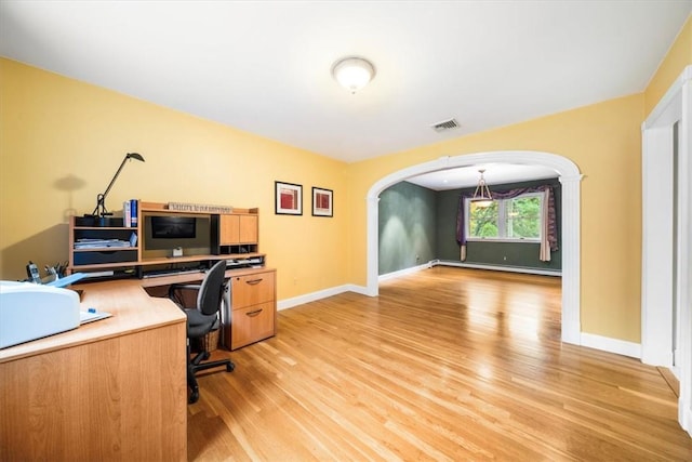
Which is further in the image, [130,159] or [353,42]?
[130,159]

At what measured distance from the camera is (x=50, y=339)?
1.03 metres

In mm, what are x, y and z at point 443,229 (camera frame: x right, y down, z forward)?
(3259, -36, 8312)

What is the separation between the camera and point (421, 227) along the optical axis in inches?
301

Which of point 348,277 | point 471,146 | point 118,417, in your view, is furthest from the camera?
point 348,277

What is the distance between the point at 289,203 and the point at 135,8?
2620mm

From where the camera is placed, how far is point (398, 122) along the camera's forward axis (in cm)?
307

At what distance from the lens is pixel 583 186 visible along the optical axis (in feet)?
8.66

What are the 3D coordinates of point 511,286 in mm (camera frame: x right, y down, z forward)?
(3535, 1175, 5316)

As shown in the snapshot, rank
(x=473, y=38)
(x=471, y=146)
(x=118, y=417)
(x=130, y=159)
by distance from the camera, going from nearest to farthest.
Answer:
(x=118, y=417), (x=473, y=38), (x=130, y=159), (x=471, y=146)

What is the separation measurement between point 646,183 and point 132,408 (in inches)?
159

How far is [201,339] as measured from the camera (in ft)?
8.15

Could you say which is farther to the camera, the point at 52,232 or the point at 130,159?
the point at 130,159

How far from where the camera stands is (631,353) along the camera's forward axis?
2.38m

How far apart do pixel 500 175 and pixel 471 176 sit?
666mm

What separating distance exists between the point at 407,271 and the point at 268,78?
5868mm

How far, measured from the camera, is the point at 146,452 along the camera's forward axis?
1196 millimetres

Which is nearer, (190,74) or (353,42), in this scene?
(353,42)

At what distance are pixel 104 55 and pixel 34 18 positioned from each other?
35 cm

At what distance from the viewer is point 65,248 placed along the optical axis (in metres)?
2.15

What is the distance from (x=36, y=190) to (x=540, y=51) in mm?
4061

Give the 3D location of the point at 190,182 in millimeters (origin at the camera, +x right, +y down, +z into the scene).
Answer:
(-1794, -563, 2887)

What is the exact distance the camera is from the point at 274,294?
2857 mm
